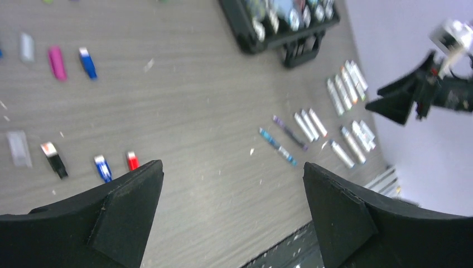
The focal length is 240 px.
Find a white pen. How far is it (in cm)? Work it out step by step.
Location: (298, 118)
Opposite edges: (294, 113), (312, 141)
Span in the image = sqrt((312 - 294)^2 + (141 - 113)^2) = 33 px
True span ≈ 8.3 cm
Distance = focal length * true span / span in the image = 240 * 8.3 / 33 = 60.4 cm
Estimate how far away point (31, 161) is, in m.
0.289
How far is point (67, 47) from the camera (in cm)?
32.5
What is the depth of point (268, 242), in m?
0.471
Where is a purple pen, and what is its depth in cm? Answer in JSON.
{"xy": [278, 121], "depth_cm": 52.7}
